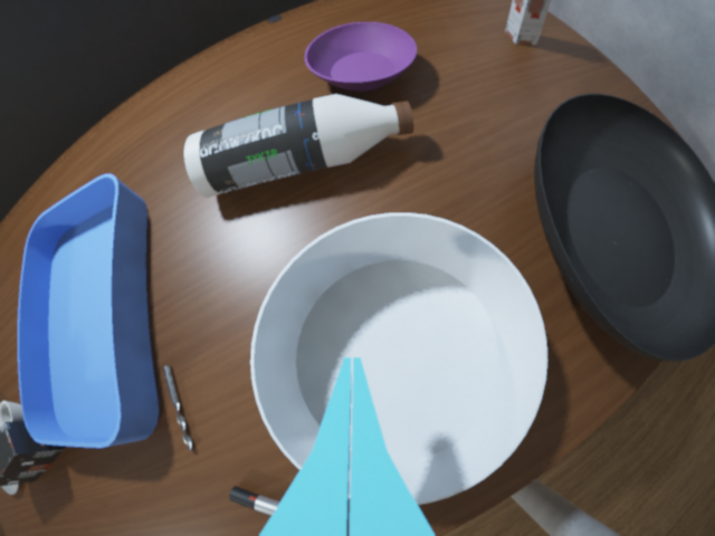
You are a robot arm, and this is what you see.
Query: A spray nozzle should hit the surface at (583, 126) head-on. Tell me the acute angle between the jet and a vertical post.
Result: 44 degrees
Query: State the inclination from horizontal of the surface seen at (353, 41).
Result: 51 degrees
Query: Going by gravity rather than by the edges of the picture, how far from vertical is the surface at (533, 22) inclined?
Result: 0 degrees
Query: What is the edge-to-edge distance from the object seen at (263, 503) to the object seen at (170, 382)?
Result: 1.9 inches
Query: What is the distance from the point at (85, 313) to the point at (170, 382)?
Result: 6.1 inches
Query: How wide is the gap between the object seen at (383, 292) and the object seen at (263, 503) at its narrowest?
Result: 2.6 inches
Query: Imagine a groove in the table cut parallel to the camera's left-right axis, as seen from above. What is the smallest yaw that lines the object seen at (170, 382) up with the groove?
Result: 69 degrees
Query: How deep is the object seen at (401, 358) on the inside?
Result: 2.5 inches
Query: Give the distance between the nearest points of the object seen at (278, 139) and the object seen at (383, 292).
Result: 3.2 inches
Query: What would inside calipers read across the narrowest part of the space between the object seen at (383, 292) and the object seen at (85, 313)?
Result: 5.3 inches
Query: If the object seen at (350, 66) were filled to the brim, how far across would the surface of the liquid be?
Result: 4.6 inches
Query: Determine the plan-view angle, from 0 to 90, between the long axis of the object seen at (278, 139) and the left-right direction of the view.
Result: 10 degrees
